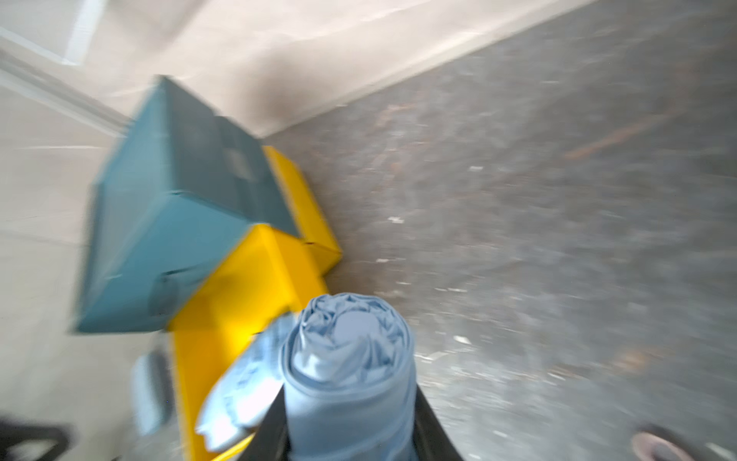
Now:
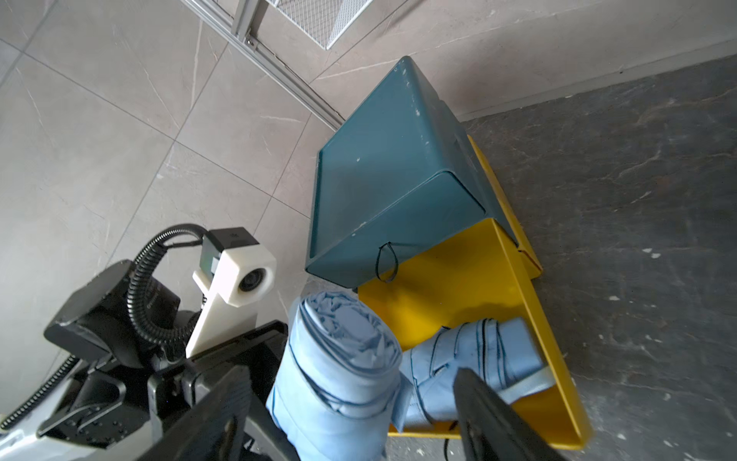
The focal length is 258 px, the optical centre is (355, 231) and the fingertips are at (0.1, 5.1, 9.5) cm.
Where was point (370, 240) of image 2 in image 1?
[139, 276]
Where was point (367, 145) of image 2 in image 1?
[132, 173]
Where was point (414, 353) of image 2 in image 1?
[229, 372]
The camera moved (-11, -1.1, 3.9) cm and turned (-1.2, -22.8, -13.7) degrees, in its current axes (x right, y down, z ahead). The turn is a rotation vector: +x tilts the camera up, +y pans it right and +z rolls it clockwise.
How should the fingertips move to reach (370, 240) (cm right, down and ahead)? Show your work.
In image 1: (139, 276)
Lens distortion: small
Without the rotation = (139, 276) rotated by (1.2, 22.8, 13.7) degrees = (272, 231)
Shift in x = 272 - 370 = -98 px
Pixels from centre = 272 - 355 = -83 px
Depth = (focal length × move right - pixels from centre × move ahead) / shift = (258 × (-11) - (-83) × 3.9) / (-98) = (-2838 - (-323.7)) / (-98) = -2514.3 / (-98) = 25.7 cm
Right of the camera = (x - centre x) × depth / focal length = (370 - 355) × 25.7 / 258 = 1.5 cm
Down from the camera = (y - centre y) × depth / focal length = (240 - 231) × 25.7 / 258 = 0.9 cm
From the fingertips = (right, down, depth) - fingertips = (1.5, 0.9, 25.7) - (0.1, 5.1, 9.5) = (1.4, -4.2, 16.2) cm
Between the fingers? no
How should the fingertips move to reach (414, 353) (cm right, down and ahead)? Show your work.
In image 1: (229, 372)
Lens distortion: small
Without the rotation = (229, 372) rotated by (1.2, 22.8, 13.7) degrees = (316, 331)
Shift in x = 316 - 414 = -98 px
Pixels from centre = 316 - 355 = -39 px
Depth = (focal length × move right - pixels from centre × move ahead) / shift = (258 × (-11) - (-39) × 3.9) / (-98) = (-2838 - (-152.1)) / (-98) = -2685.9 / (-98) = 27.4 cm
Right of the camera ≈ 6.3 cm
Down from the camera ≈ 12.1 cm
From the fingertips = (right, down, depth) - fingertips = (6.3, 12.1, 27.4) - (0.1, 5.1, 9.5) = (6.2, 7.0, 17.9) cm
Between the fingers? no
